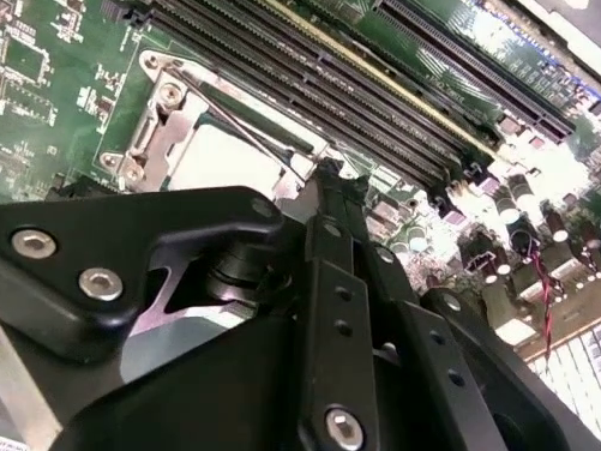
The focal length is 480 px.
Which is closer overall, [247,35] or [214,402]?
[214,402]

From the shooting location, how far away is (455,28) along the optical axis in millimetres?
165

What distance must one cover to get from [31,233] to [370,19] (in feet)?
0.446

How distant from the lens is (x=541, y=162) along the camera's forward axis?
196 mm

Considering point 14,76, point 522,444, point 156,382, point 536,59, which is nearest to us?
point 156,382

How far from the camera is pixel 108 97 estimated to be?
0.196 metres

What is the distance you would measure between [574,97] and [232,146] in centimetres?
13.2

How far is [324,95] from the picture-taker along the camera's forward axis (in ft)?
0.595

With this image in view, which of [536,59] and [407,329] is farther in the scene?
[536,59]

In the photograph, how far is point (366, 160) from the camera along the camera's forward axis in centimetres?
20.5

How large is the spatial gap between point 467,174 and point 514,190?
3.2 cm

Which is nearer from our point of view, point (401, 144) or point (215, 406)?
point (215, 406)

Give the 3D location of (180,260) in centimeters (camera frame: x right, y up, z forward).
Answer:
(-2.4, -0.7, 9.6)

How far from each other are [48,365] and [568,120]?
0.600 feet

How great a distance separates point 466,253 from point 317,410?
0.182 meters

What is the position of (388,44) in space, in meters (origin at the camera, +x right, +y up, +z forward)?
(0.032, 0.065, 0.172)

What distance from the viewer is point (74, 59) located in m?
0.187

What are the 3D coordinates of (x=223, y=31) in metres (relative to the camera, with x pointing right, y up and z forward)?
(-0.028, 0.069, 0.170)

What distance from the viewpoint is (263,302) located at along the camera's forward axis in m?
0.107

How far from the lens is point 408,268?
242 mm

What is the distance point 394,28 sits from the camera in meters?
0.167

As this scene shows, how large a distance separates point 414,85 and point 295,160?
5.7cm

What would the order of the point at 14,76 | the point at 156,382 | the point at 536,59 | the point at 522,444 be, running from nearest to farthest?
the point at 156,382
the point at 522,444
the point at 536,59
the point at 14,76
